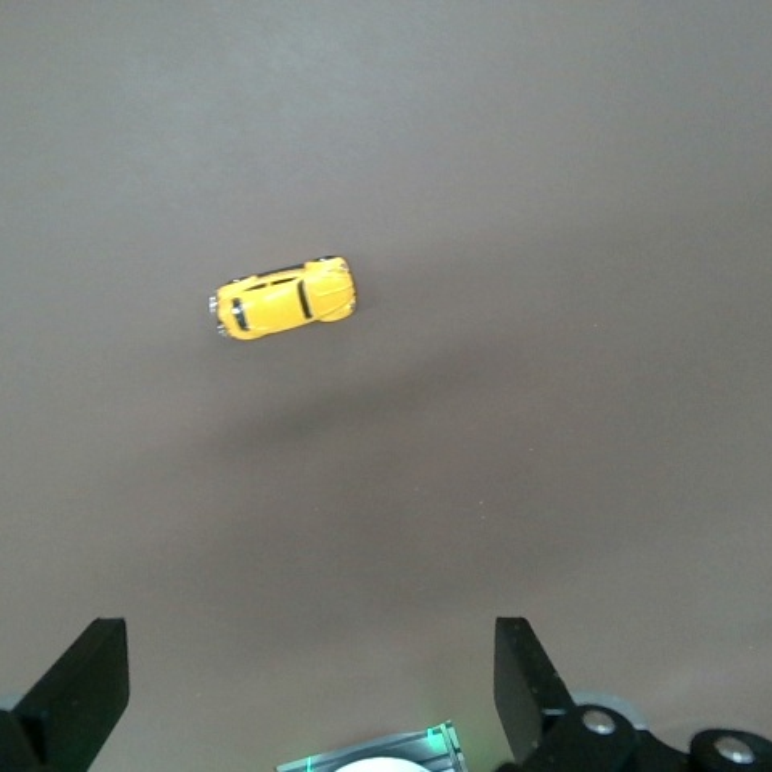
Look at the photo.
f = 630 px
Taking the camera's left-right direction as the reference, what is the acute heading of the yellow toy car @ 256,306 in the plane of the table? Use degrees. 13
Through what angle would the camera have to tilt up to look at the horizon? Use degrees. 71
